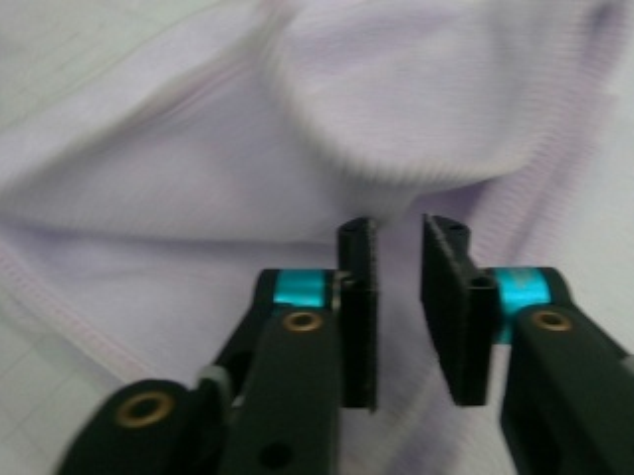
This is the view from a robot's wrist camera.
The depth of pixel (94,175) is seventeen centimetres.
Relative to the camera, pixel (452,228) sits at a depth of ten centimetres.
The estimated depth of pixel (407,359) from the camera is thirteen centimetres.
